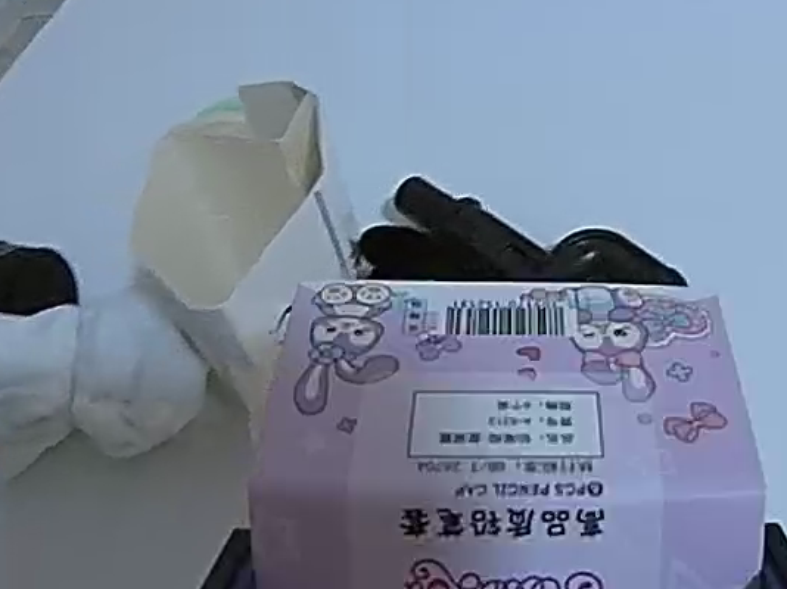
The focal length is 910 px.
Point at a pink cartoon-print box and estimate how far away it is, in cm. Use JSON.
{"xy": [510, 508], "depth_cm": 10.5}
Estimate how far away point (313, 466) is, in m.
0.108
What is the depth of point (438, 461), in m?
0.108
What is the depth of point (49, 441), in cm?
21.7
